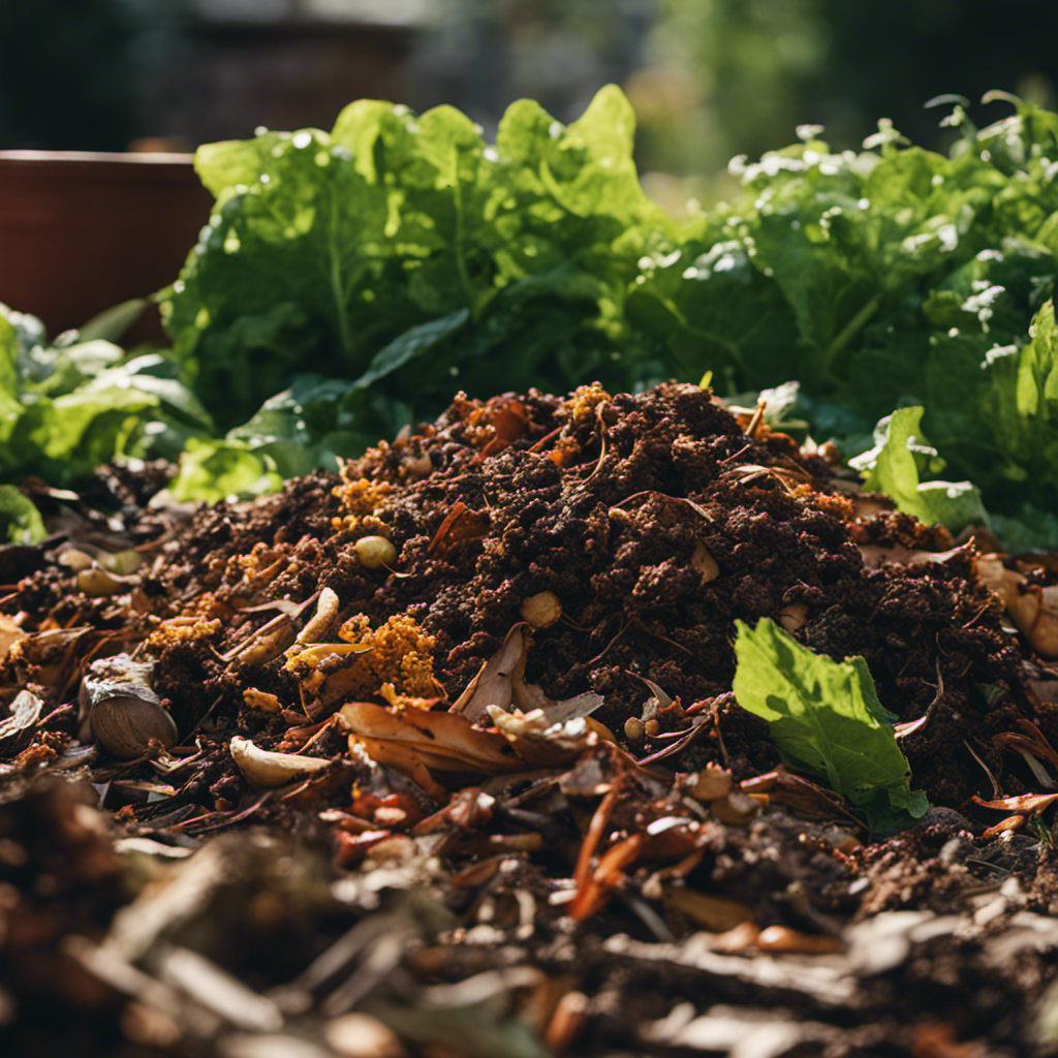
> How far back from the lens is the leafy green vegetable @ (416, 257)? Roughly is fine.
Approx. 92 cm
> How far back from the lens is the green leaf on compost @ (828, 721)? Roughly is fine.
Approx. 52 cm
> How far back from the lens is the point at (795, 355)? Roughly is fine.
Approx. 87 cm
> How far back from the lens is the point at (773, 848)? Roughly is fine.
Approx. 46 cm
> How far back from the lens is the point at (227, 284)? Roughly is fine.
Approx. 91 cm
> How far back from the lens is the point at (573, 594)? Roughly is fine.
Approx. 58 cm
